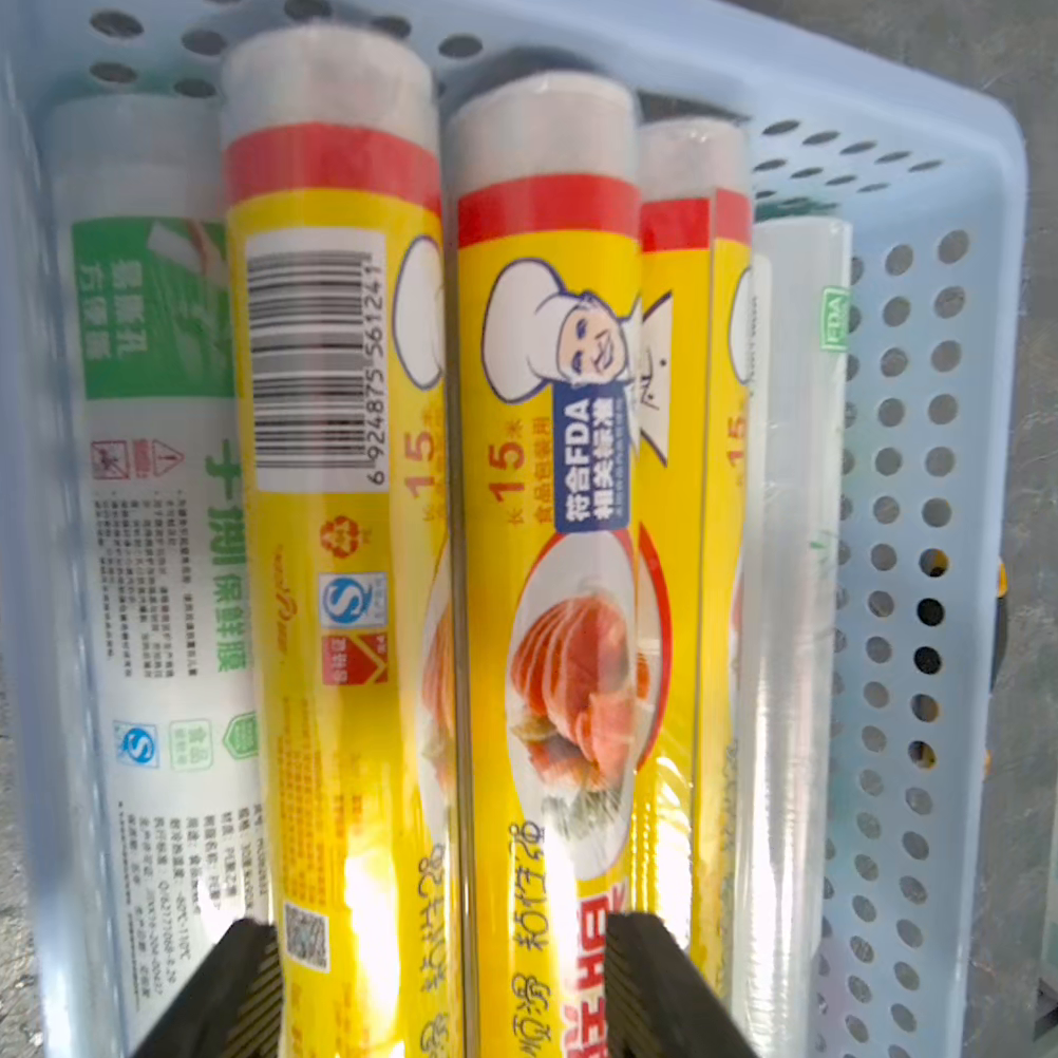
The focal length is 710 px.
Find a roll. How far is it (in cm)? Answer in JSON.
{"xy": [334, 191], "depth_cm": 11.9}
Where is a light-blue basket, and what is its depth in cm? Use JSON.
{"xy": [883, 147], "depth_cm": 18.3}
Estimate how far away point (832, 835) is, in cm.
26.8
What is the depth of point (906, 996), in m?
0.248
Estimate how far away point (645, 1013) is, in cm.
7.5
